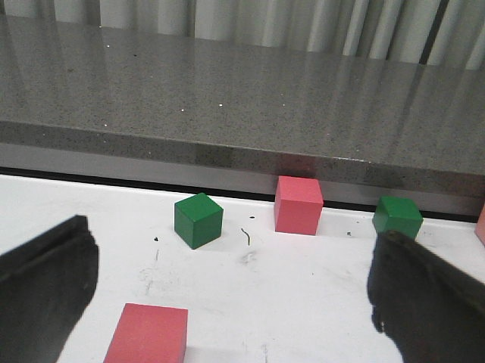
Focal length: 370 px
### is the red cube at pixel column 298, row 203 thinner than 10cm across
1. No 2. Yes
2

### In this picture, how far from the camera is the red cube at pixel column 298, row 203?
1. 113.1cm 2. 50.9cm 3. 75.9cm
2

